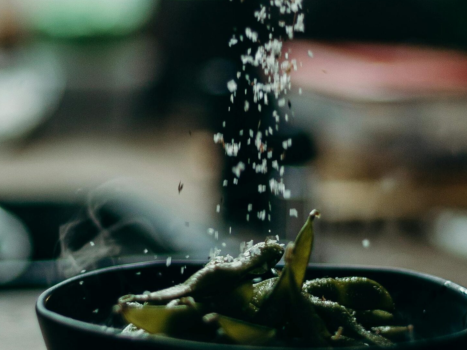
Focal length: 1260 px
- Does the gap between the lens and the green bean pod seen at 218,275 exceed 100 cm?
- No
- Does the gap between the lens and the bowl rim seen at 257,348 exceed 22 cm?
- Yes
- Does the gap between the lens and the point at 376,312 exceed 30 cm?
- Yes
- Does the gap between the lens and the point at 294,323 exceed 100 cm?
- No
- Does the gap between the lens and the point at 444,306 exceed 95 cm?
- No
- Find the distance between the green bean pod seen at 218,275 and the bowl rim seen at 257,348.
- Roughly 6.3 cm
